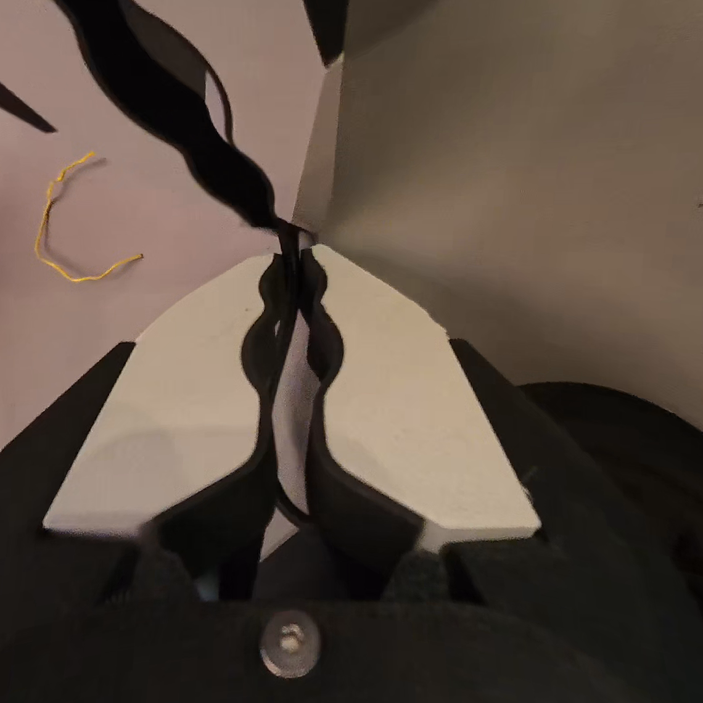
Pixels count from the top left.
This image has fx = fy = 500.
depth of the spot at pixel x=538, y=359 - 138 millimeters.
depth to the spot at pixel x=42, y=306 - 173 millimeters.
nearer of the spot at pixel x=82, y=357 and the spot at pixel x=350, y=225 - The spot at pixel x=350, y=225.
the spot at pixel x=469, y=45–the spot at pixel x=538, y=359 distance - 82 millimeters.
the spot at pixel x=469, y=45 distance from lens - 121 millimeters.
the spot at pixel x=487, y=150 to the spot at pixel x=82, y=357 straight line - 152 millimeters.
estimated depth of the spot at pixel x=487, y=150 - 126 millimeters.
